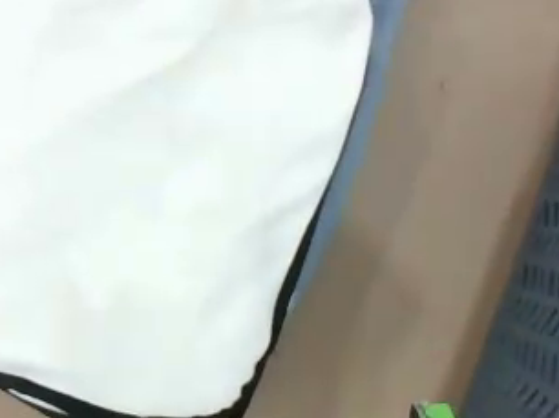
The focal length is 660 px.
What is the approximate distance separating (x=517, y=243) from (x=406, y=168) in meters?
0.074

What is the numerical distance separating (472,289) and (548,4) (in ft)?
0.556

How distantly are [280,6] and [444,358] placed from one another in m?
0.201

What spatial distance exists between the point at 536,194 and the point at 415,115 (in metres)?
0.080

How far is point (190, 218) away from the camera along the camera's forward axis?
0.300m

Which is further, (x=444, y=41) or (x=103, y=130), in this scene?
(x=444, y=41)

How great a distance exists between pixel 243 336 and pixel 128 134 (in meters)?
0.107

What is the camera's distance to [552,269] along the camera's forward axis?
0.293 metres

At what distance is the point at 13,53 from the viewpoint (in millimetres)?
293

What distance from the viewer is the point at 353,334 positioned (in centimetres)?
34.8

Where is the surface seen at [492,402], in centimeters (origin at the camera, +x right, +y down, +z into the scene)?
(10.5, 9.3, 30.5)

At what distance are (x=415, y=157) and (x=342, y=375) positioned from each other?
12.2cm

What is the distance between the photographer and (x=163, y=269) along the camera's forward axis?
0.974ft

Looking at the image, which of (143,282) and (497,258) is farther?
(497,258)

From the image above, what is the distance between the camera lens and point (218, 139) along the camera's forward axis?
304 millimetres

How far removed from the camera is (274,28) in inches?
12.01

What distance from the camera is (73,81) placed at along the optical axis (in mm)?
296

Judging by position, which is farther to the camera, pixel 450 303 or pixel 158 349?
pixel 450 303

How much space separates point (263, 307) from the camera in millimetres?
304

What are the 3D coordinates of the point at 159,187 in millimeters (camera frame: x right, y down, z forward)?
(-54, -10, 300)

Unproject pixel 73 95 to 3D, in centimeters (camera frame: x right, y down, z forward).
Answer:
(-9.4, -5.3, 29.6)
